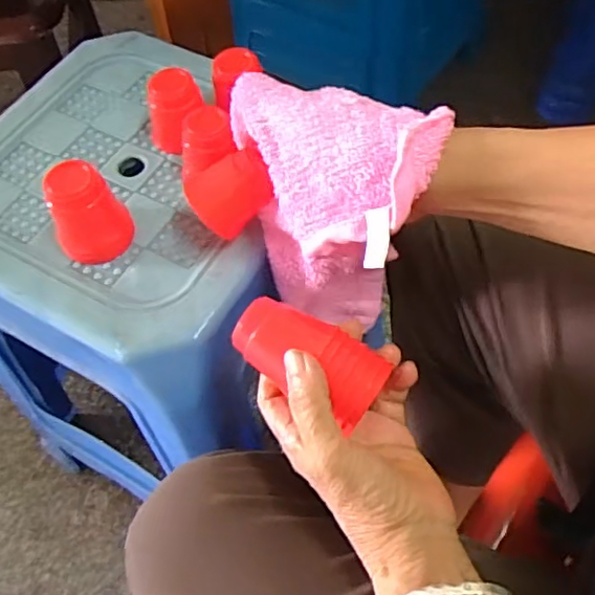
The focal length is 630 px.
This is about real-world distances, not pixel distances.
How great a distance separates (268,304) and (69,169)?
166 mm

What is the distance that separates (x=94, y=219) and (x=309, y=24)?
785 millimetres

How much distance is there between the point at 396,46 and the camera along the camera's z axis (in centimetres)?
115.1

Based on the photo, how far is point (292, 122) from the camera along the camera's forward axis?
354 millimetres

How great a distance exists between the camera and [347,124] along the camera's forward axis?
34.4 centimetres

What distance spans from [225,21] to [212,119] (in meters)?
0.26

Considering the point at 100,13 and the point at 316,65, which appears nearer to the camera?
the point at 316,65

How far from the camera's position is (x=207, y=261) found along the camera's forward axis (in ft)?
1.44

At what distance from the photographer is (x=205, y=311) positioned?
42.4 cm

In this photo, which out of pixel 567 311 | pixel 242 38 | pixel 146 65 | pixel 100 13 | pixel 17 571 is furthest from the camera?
pixel 100 13

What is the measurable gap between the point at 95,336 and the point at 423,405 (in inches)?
10.82

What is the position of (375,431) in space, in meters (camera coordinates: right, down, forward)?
(0.047, 0.081, 0.379)

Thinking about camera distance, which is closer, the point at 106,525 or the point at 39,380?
the point at 39,380

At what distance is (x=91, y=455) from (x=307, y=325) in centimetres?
45.2

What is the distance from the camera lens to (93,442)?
689 millimetres

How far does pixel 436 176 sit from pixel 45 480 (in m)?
0.78

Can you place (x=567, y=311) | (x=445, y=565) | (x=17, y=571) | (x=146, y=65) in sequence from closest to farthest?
1. (x=445, y=565)
2. (x=567, y=311)
3. (x=146, y=65)
4. (x=17, y=571)

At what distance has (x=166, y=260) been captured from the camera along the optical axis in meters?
0.45

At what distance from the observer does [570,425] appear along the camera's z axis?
0.40 m

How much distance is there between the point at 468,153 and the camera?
32.1cm

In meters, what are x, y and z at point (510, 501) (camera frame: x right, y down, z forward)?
(0.152, 0.145, 0.444)

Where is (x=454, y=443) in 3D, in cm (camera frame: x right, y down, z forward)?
(13.9, 13.0, 55.5)
